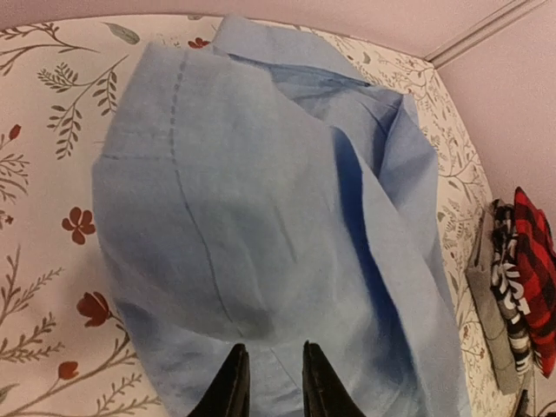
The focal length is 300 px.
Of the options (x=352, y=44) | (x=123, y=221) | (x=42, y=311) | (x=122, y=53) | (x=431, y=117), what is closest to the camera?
(x=123, y=221)

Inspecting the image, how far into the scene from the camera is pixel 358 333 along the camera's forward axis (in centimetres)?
16.5

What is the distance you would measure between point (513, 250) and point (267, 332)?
36.0cm

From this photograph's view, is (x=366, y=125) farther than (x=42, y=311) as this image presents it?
Yes

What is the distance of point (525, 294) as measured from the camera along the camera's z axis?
0.271 meters

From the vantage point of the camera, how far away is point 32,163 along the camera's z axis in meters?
0.111

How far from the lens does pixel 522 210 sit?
1.073ft

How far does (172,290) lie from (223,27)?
0.152 metres

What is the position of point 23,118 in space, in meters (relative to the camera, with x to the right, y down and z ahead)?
(-0.131, -0.045, 0.112)

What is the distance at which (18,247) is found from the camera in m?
0.099

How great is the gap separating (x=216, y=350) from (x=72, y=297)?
0.073 meters

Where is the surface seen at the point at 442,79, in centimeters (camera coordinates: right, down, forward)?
(35.8, -26.8, 52.7)

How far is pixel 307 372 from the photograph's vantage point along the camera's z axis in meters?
0.073

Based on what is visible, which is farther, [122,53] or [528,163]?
[528,163]

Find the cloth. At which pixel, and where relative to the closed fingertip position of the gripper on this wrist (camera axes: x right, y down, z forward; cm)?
[261,217], offset (-0.4, -4.8, -1.6)

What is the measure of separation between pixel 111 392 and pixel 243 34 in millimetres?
209

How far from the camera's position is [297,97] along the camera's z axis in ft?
0.644

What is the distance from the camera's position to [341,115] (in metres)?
0.215
